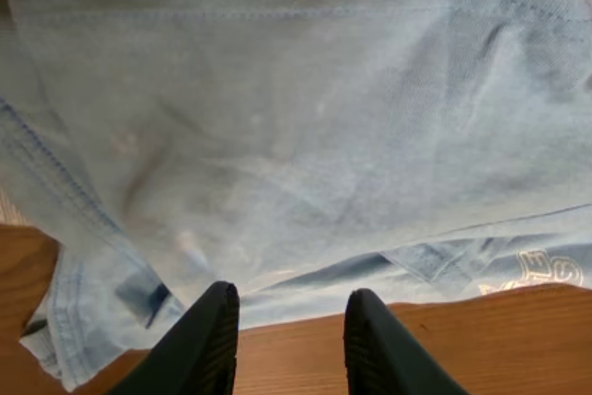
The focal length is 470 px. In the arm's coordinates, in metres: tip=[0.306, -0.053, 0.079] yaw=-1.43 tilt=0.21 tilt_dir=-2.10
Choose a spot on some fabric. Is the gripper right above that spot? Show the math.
Fabric: at (314, 119)
Going straight down, the gripper lands at: (258, 123)
Gap right in the picture: about 0.019 m
Gap up in the picture: about 0.000 m
Picture right, in the arm's axes = (cos(yaw), sin(yaw)) = (cos(-1.43), sin(-1.43)) = (0.140, -0.990)
Picture up, in the arm's axes = (-sin(yaw), cos(yaw)) = (0.990, 0.140)
Move = gap right * picture right + gap up * picture up = 0.019 * (0.140, -0.990) + 0.000 * (0.990, 0.140) = (0.003, -0.019) m
Target = tip + move = (0.306, -0.053) + (0.003, -0.019) = (0.309, -0.072) m
Distance to move = sqrt(0.003^2 + (-0.019)^2) = 0.019 m
Lined up (within 0.02 m)? 0.019 < 0.02, so yes
